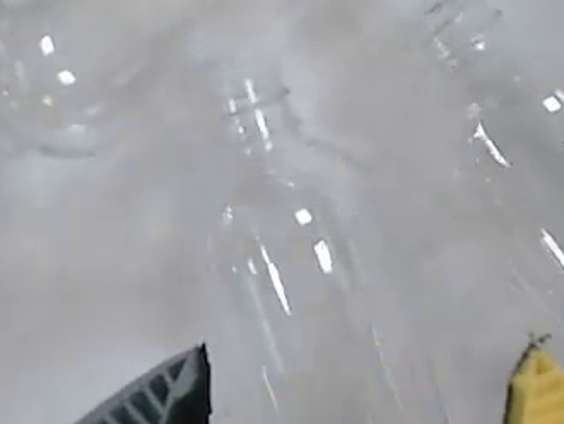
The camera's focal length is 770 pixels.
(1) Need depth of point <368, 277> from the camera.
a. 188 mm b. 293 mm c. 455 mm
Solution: a
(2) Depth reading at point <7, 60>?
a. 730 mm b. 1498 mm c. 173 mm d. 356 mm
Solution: c
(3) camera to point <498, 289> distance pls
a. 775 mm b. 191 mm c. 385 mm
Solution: b
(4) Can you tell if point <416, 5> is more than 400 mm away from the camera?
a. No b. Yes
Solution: a
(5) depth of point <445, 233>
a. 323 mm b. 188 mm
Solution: b
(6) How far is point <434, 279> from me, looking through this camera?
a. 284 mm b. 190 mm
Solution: b
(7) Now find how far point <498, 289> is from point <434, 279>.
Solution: 16 mm
